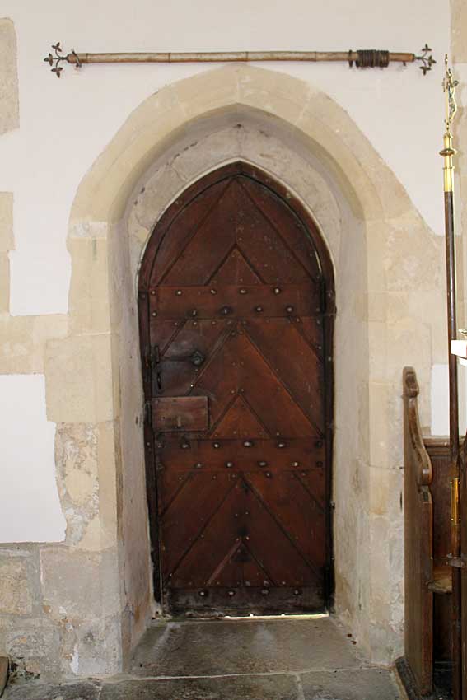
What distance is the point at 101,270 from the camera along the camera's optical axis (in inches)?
128

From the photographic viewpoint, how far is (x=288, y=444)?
3854 mm

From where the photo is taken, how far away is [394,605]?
3342 millimetres

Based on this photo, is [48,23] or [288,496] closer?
[48,23]

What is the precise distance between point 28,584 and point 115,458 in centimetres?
65

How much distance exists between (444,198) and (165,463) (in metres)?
1.85

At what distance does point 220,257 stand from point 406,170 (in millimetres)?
1006

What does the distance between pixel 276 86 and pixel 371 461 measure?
5.35 feet

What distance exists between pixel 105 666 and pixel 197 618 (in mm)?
665

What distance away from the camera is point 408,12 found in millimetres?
3223

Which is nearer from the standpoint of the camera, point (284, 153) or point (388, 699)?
point (388, 699)

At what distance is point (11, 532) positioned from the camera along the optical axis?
3334 mm

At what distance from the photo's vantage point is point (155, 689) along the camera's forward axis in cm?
322

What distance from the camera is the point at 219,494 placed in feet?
12.7

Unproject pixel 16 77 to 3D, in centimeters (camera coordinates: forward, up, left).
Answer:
(323, 113, 90)

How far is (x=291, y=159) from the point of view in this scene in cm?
371

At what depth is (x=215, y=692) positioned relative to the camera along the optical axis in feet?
10.5

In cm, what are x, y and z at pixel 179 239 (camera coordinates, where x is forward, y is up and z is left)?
(378, 54, 26)

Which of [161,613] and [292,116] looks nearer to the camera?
[292,116]

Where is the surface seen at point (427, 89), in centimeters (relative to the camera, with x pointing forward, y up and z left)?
(322, 108, -81)

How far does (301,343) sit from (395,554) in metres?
1.09
